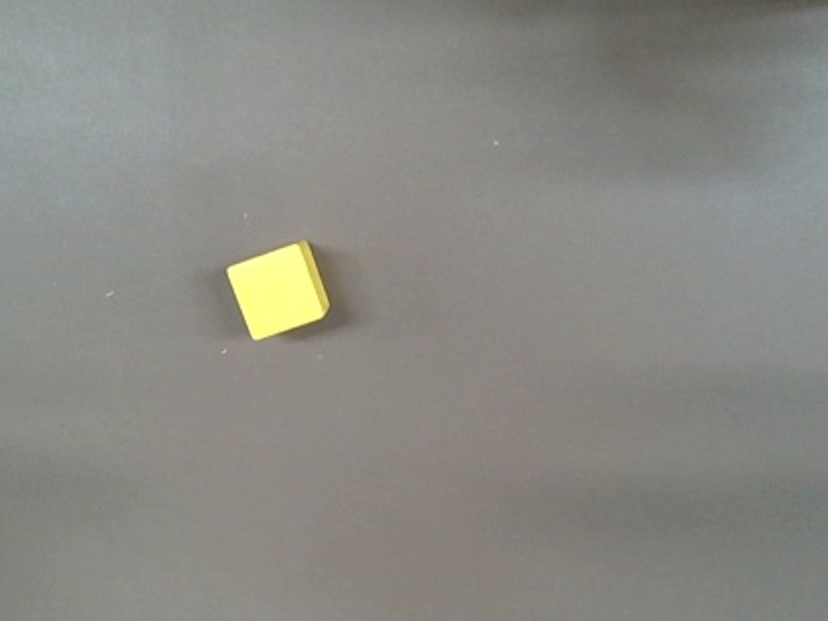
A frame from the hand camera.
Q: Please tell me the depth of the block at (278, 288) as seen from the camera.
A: 18.8 inches
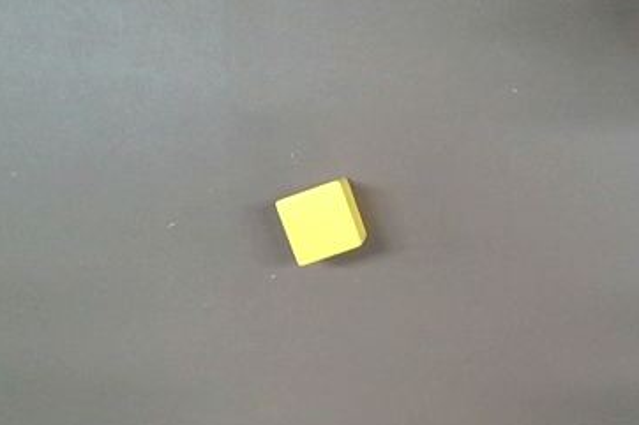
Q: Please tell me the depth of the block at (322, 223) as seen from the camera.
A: 18.8 inches
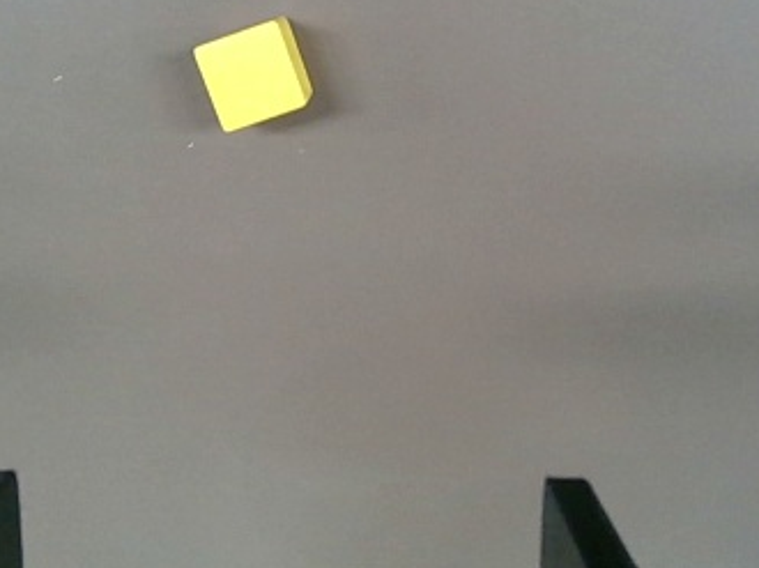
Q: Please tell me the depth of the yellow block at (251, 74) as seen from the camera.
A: 18.8 inches
